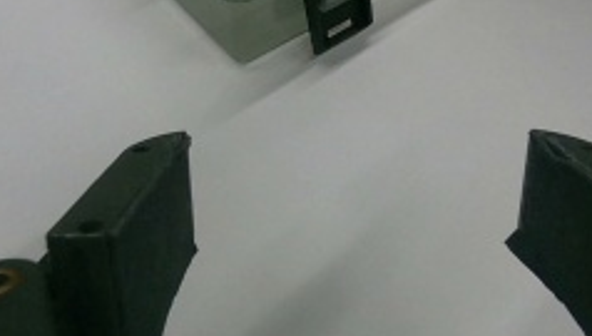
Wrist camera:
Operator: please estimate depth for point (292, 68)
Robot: 19.7 cm
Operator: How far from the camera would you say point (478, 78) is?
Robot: 19.8 cm
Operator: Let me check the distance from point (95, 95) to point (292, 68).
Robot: 7.0 cm
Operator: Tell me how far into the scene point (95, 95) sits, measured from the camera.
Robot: 18.8 cm
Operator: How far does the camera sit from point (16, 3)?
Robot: 21.1 cm
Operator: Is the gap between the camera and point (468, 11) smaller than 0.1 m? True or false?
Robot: False
